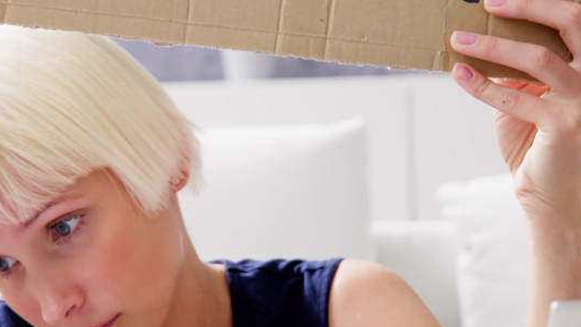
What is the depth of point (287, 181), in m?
1.921
